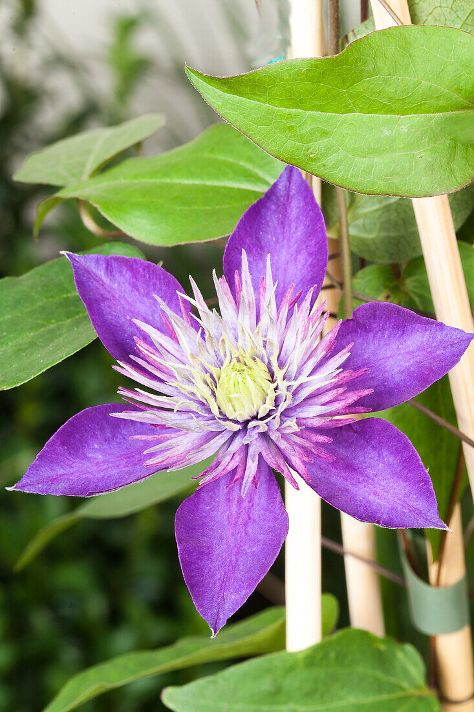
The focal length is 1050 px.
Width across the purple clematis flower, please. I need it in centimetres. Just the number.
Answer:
11.3
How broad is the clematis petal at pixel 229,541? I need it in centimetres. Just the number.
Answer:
2.4
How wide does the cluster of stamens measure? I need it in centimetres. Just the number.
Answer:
6.0
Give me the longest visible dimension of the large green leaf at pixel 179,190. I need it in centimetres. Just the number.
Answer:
7.5
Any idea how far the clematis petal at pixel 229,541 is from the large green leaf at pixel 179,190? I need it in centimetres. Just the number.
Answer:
12.0
